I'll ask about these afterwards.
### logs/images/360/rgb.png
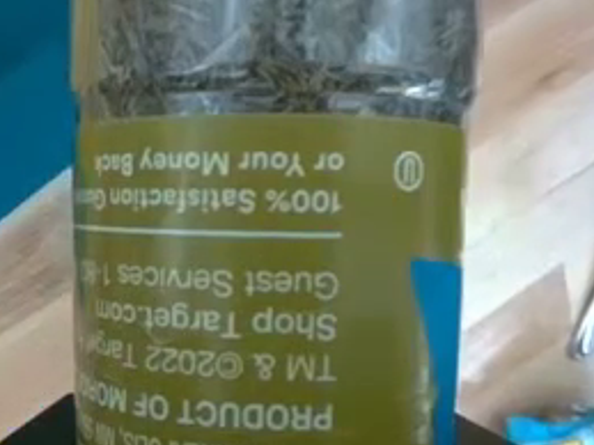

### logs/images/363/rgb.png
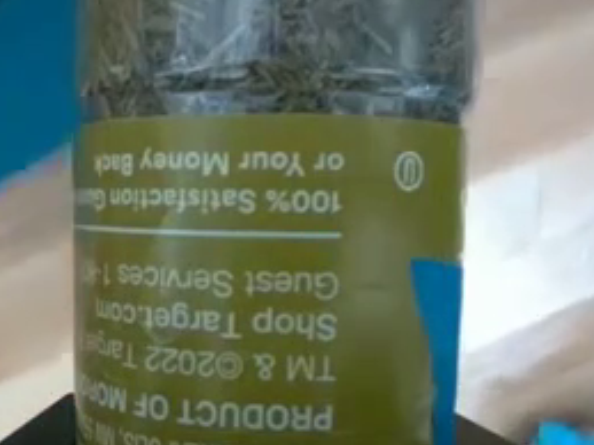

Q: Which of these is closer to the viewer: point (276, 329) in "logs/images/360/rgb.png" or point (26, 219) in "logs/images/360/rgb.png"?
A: point (276, 329) in "logs/images/360/rgb.png"
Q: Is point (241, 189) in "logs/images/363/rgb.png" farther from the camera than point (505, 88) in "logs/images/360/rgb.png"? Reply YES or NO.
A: NO
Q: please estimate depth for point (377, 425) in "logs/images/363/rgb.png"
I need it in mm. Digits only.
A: 71
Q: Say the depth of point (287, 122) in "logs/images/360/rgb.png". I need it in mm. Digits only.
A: 68
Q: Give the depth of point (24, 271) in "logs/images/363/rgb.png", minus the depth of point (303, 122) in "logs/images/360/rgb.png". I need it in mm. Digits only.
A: 149
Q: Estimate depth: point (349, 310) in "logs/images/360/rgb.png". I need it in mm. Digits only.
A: 69
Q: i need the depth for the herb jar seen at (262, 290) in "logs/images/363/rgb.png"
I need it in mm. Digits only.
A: 68
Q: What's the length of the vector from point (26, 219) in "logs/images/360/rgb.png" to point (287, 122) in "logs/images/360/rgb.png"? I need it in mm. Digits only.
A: 192
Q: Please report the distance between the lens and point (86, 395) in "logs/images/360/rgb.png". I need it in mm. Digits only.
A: 75
